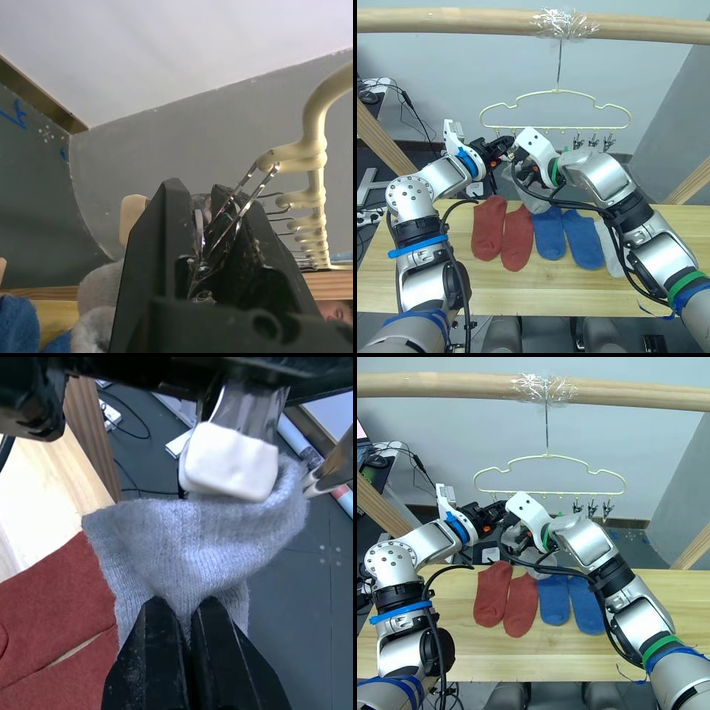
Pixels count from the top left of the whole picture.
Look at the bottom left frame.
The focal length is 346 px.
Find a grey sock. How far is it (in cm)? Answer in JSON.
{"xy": [196, 554], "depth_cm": 8.2}
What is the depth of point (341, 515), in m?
1.01
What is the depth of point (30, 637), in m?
0.26
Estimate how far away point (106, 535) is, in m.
0.09
